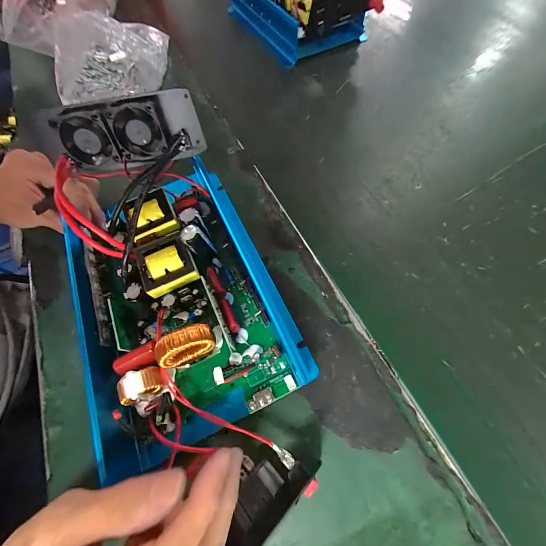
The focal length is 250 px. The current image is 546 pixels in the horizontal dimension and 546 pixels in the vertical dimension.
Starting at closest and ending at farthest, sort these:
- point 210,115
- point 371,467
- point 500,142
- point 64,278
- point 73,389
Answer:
point 371,467
point 73,389
point 64,278
point 210,115
point 500,142

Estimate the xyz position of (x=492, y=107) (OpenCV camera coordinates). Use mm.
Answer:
(644, -485, 746)

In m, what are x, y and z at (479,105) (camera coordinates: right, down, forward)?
(0.612, -0.495, 0.754)

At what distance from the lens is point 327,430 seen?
201 millimetres

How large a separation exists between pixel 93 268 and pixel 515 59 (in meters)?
1.046

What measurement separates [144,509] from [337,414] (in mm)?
141

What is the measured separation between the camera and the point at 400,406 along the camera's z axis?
0.204m

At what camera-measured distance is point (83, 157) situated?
0.218 meters

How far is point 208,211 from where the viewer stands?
27.4 centimetres

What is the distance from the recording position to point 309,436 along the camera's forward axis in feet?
0.657

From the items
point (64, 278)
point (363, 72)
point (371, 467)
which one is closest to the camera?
point (371, 467)

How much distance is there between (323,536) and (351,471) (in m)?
0.044

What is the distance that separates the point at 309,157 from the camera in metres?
0.384

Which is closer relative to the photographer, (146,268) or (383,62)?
(146,268)

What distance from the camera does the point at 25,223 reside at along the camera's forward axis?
0.875 ft

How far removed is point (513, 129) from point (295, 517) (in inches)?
42.58

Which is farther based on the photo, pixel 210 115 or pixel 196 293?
pixel 210 115

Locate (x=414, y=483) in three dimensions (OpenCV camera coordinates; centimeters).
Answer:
(10.0, 14.9, 18.0)

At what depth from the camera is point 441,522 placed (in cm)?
17.3

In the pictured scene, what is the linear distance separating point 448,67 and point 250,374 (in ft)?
2.269

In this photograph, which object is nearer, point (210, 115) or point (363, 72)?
point (210, 115)

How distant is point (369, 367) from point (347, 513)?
0.330ft

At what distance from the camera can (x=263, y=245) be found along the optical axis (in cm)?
27.2
